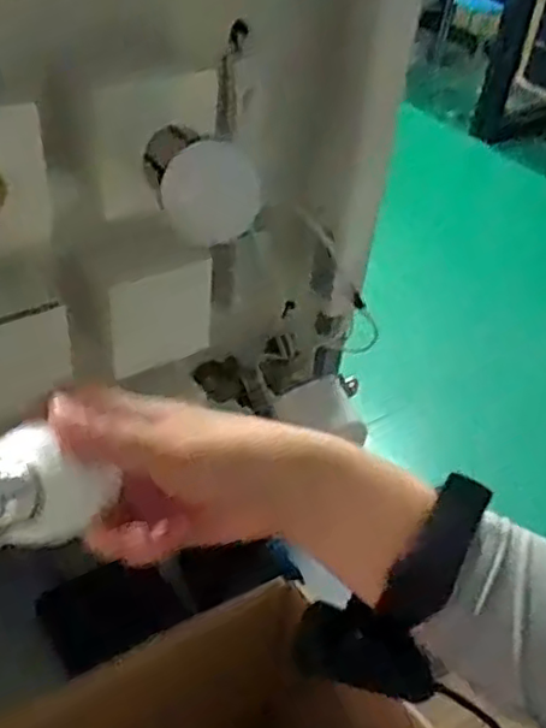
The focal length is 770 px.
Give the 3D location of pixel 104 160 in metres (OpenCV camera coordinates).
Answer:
(-0.109, -0.129, 0.502)

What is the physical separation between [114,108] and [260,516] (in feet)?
0.900

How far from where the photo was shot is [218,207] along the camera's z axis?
1.555ft

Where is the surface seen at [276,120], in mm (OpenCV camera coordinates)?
(1, -186, 617)

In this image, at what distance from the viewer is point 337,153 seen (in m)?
0.633

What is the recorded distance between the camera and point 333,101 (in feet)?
2.007

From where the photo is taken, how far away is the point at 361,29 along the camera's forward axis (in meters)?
0.579

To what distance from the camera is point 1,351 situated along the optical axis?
53.4 cm

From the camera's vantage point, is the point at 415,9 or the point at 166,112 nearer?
the point at 166,112

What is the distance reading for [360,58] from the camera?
59.1cm

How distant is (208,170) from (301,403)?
286mm

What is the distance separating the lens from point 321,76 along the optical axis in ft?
1.973

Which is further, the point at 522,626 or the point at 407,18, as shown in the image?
the point at 407,18

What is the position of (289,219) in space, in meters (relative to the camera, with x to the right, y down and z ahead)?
(0.013, -0.121, 0.668)

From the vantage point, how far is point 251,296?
2.271 feet

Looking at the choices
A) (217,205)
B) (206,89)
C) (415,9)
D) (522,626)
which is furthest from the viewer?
(415,9)

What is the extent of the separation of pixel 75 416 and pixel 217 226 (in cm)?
20.4

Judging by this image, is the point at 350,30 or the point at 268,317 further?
the point at 268,317

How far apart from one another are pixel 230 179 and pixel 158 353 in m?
0.183

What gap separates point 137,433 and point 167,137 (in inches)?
9.40

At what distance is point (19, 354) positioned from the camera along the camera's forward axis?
53.9 centimetres

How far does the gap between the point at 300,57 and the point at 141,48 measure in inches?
6.18

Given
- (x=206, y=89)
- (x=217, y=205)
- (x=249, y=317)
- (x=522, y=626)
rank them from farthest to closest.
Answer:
(x=249, y=317) > (x=206, y=89) > (x=217, y=205) > (x=522, y=626)
